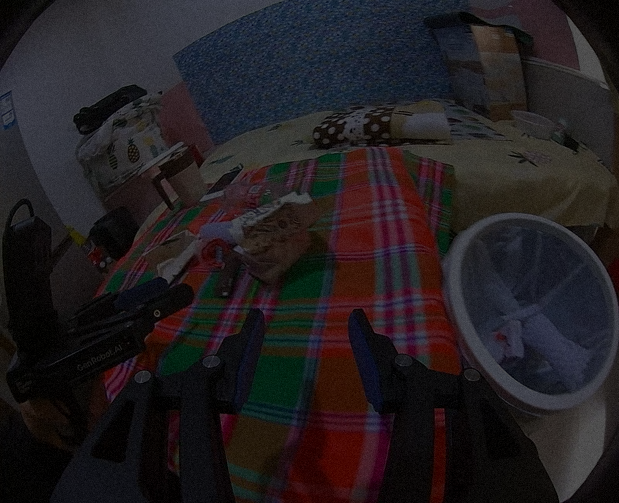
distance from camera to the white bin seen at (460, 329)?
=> Relative to the camera, the white bin seen at (460, 329) sits at a depth of 6.0 in.
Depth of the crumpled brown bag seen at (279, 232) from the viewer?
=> The crumpled brown bag seen at (279, 232) appears at a camera distance of 8.7 in.
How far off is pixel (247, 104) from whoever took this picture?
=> From the lens, pixel (247, 104) is about 50.1 in away.
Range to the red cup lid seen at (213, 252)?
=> By my estimate, the red cup lid seen at (213, 252) is 12.1 in from the camera.
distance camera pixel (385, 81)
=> In this image, the depth of pixel (385, 81) is roughly 41.0 in.
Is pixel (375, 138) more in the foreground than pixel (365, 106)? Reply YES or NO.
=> YES.
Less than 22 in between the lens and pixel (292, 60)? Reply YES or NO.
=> NO.
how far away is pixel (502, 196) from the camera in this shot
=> The z-distance from the camera to pixel (502, 196) is 16.6 in.
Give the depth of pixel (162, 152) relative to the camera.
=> The camera sees pixel (162, 152) at a depth of 41.9 in.
